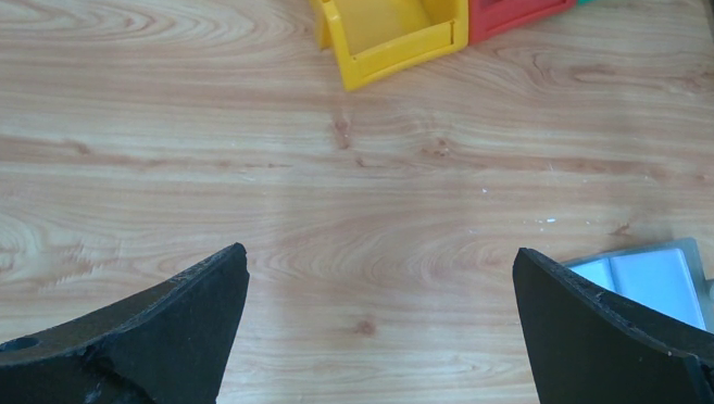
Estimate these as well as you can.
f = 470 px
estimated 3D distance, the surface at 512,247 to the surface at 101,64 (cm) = 38.6
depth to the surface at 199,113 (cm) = 40.4
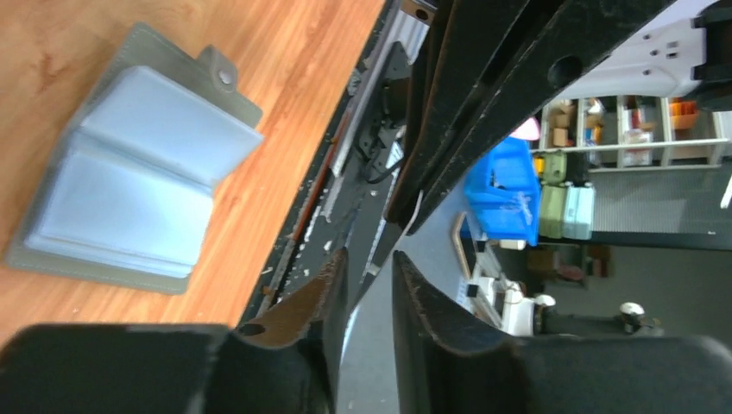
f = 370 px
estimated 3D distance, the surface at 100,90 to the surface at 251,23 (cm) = 16.0
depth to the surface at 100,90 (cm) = 21.4
